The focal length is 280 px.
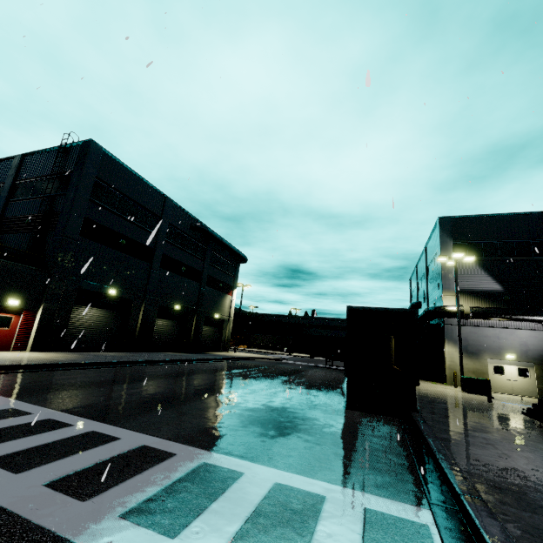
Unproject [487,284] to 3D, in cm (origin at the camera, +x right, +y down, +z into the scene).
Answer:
(1844, 119, 2357)

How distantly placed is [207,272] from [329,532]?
32.2 meters

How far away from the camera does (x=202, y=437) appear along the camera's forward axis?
627cm

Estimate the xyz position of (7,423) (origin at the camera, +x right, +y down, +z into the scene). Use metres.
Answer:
(-5.66, 3.27, 5.99)

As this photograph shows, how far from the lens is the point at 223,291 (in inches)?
1505

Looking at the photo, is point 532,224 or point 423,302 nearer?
point 532,224

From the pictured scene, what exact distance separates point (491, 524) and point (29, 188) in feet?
99.3

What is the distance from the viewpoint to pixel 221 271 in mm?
37754

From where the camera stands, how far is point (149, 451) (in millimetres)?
5281

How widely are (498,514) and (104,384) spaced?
1213 cm

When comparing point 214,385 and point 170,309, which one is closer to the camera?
point 214,385

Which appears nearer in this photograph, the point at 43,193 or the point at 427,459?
the point at 427,459

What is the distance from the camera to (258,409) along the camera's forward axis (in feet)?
30.7

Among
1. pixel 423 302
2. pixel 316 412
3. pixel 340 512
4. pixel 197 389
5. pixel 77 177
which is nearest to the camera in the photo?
pixel 340 512

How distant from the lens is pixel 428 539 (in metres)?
3.47

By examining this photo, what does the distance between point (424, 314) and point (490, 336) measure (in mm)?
4975

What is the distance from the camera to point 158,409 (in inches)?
322

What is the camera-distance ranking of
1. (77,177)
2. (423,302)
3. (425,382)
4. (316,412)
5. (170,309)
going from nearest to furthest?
(316,412)
(77,177)
(425,382)
(170,309)
(423,302)

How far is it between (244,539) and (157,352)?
25.4 meters

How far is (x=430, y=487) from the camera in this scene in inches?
186

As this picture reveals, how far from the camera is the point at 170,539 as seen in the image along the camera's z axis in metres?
3.07

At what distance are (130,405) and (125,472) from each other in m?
4.36

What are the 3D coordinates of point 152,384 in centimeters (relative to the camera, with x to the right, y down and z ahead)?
(-510, 486, 1195)
